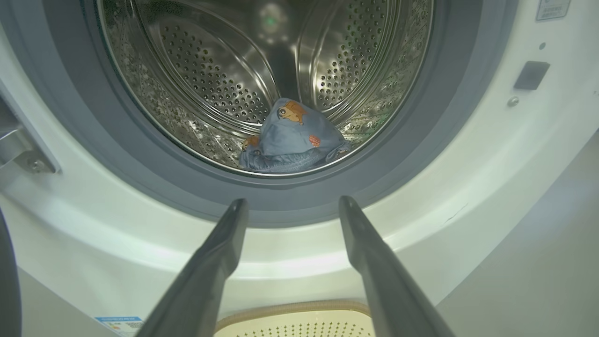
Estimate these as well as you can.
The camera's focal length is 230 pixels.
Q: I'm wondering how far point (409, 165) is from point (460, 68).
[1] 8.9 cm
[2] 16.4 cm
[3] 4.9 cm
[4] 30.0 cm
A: [1] 8.9 cm
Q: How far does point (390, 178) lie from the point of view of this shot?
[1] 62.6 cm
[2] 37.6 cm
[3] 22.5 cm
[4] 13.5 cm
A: [3] 22.5 cm
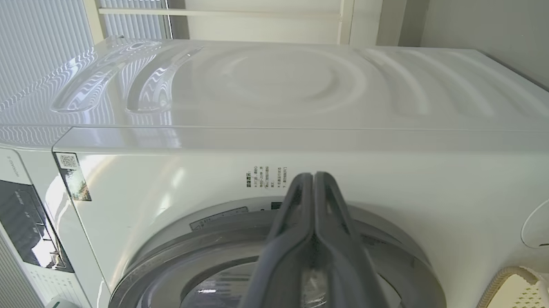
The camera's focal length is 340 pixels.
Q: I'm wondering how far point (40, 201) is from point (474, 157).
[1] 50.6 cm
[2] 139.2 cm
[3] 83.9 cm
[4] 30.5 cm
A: [1] 50.6 cm
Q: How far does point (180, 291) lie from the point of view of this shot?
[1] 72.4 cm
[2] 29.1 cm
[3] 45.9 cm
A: [3] 45.9 cm
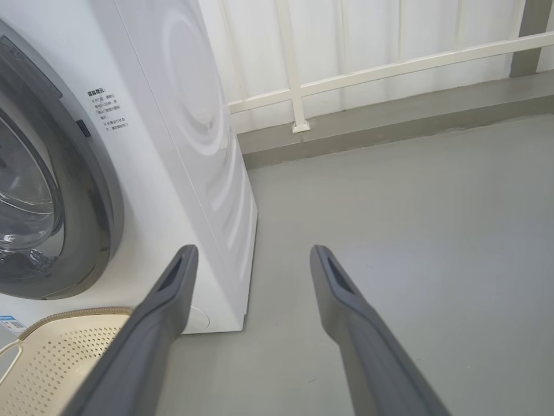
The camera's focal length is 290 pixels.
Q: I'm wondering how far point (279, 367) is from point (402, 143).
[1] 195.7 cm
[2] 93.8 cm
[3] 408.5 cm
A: [2] 93.8 cm
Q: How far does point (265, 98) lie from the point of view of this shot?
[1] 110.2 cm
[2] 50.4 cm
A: [1] 110.2 cm
